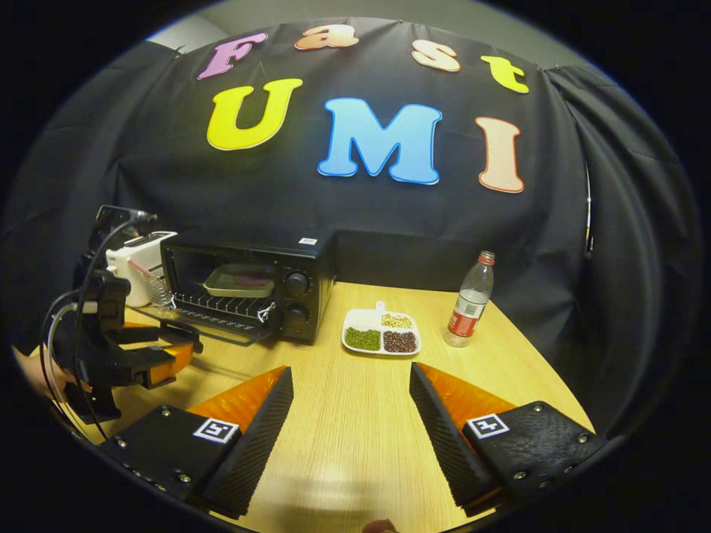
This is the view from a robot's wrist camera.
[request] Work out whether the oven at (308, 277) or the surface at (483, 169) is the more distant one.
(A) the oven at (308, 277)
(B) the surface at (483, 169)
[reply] B
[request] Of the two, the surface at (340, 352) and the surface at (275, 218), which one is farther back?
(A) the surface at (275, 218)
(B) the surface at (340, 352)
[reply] A
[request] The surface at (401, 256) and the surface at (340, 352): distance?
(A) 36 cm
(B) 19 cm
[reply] A
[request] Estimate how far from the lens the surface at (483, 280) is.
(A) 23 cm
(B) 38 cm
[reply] B
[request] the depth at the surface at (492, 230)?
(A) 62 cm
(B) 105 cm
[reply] A
